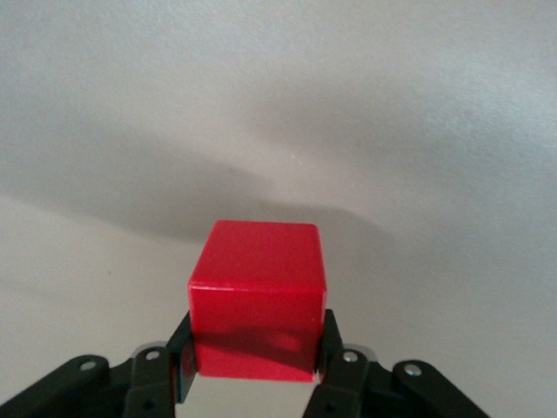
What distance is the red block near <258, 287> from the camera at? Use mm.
120

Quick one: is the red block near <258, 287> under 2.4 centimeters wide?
no

